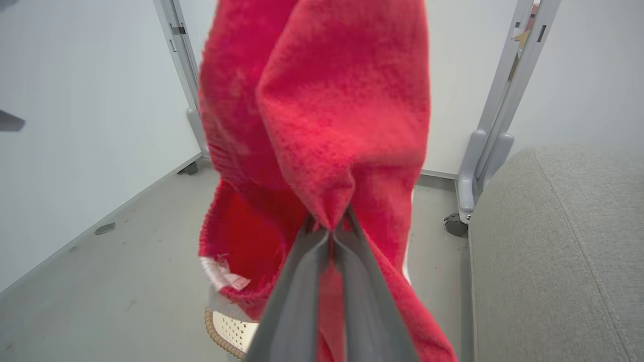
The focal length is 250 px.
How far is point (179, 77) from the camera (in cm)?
80.2
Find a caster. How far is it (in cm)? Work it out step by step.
Pixel: (457, 227)
Edges: (448, 216), (464, 235)
Size in pixels = √((464 - 448)² + (235 - 216)²) = 25 px
Physical size ≈ 6.5 cm
Depth = focal length × physical size / size in pixels = 250 × 6.5 / 25 = 65.0 cm
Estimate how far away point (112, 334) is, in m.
0.51
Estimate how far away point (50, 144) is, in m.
0.54
